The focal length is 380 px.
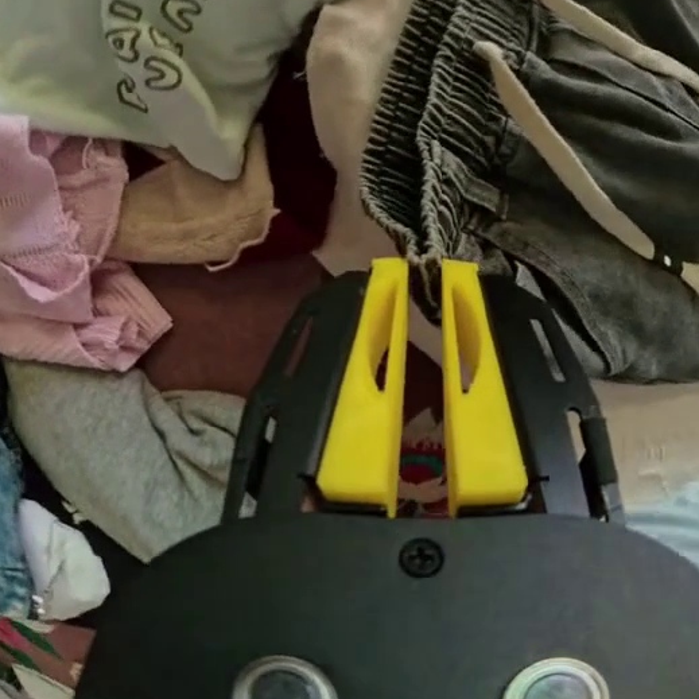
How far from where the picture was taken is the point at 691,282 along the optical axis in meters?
0.253

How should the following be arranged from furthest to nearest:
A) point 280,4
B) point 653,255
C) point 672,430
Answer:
point 672,430, point 653,255, point 280,4

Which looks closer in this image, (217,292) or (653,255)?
(653,255)

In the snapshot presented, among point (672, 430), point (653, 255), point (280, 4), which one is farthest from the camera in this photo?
point (672, 430)

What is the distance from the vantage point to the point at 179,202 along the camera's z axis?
0.292 meters

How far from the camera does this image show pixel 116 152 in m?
0.251

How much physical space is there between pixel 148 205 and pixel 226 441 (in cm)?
21.6

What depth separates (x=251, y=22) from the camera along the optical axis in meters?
0.193

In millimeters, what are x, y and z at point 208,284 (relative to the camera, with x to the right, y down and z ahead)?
(-134, -56, 346)

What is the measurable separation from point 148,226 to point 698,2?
0.616m

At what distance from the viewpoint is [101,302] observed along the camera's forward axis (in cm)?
32.4

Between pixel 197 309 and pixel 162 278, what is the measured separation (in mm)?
45

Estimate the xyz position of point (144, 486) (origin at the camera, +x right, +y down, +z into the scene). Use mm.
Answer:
(-184, 128, 313)

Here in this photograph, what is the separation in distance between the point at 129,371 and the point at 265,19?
32.0 centimetres

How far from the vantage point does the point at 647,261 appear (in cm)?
25.0

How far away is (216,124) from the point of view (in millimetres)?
237

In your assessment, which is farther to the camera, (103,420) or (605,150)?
(103,420)

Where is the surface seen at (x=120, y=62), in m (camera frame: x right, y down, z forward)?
(-0.174, -0.183, 0.191)

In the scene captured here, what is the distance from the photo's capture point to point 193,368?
366mm

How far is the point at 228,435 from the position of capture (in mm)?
345

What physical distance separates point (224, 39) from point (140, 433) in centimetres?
32.8

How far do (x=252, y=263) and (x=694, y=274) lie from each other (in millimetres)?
422
